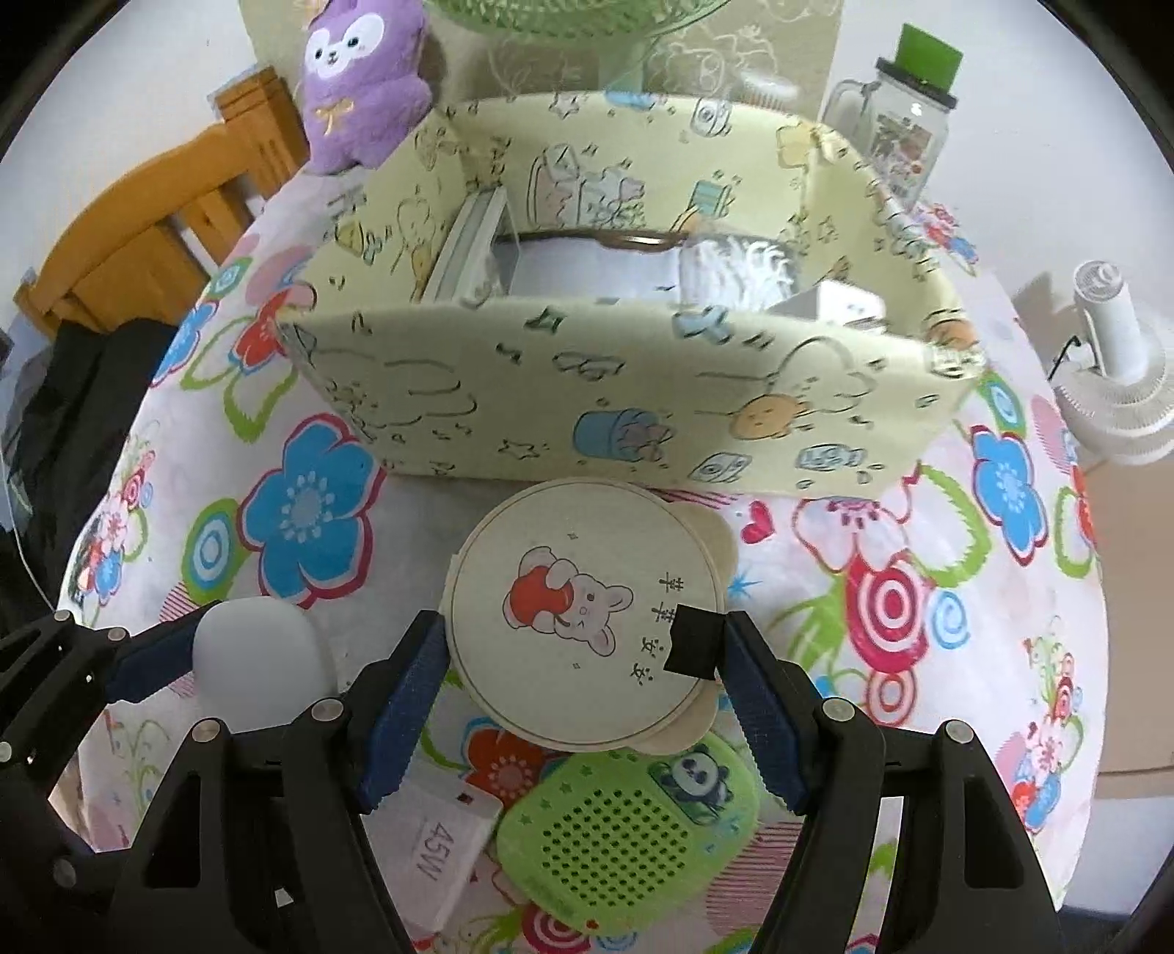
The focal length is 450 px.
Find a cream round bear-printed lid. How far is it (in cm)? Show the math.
Location: (564, 591)
Endpoints: (449, 578), (669, 638)
Span in pixels = sqrt((669 - 449)^2 + (638 - 578)^2) = 228 px
True span ≈ 6.0 cm
Depth = focal length * true span / span in pixels = 450 * 6.0 / 228 = 11.8 cm
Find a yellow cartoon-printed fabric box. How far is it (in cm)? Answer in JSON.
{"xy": [698, 395], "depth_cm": 10.7}
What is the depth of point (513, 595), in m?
0.114
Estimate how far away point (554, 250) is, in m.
0.216
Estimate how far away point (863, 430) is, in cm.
11.4
